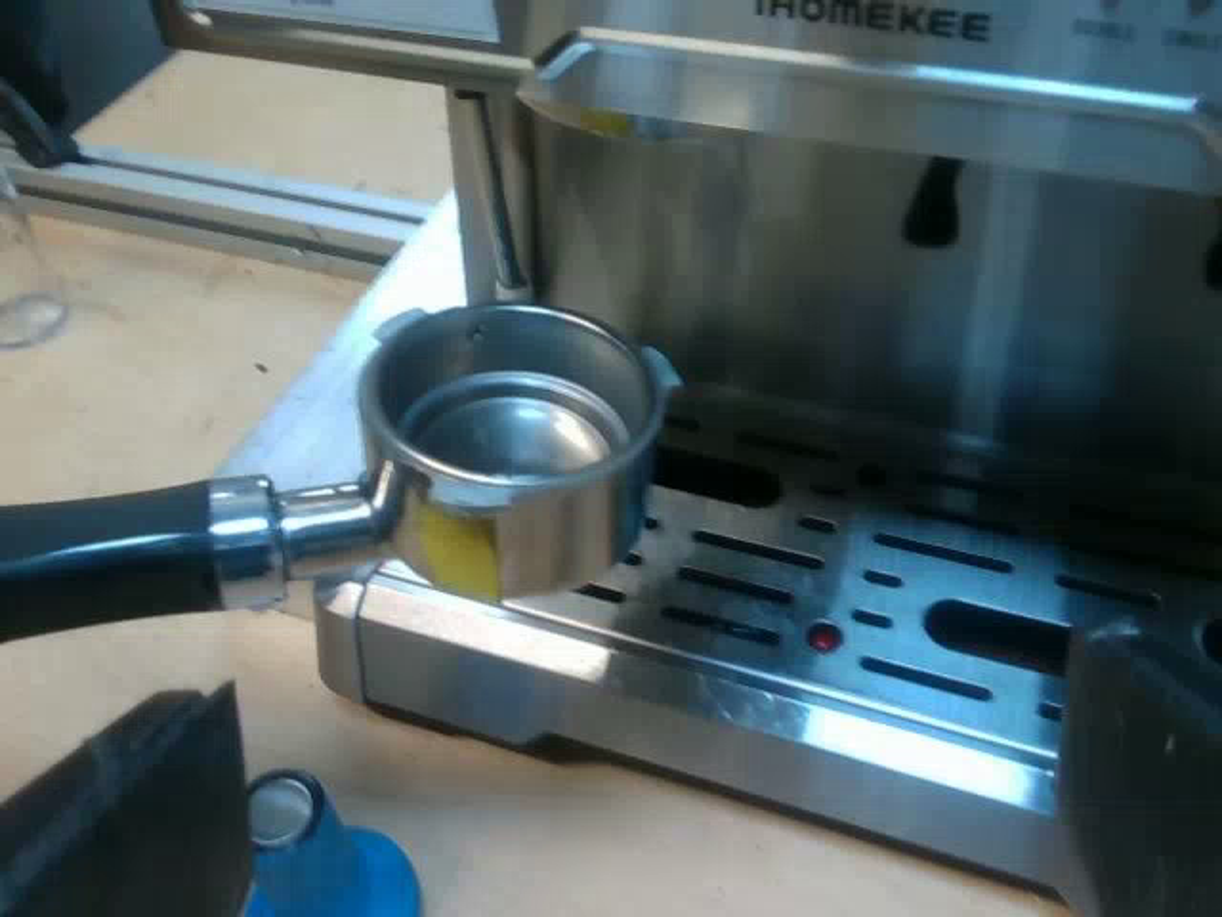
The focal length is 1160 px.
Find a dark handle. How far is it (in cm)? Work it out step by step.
Position in the image: (107, 558)
Edges: (97, 499), (112, 619)
Span in the image = √((112 - 97)² + (619 - 499)²) = 121 px
True span ≈ 2.4 cm
Depth = focal length × true span / span in the image = 1160 × 2.4 / 121 = 23.0 cm
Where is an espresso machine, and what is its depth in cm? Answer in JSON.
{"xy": [909, 237], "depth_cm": 27.0}
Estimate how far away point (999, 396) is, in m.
0.38
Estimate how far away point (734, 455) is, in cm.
39.4
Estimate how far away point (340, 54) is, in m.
0.24
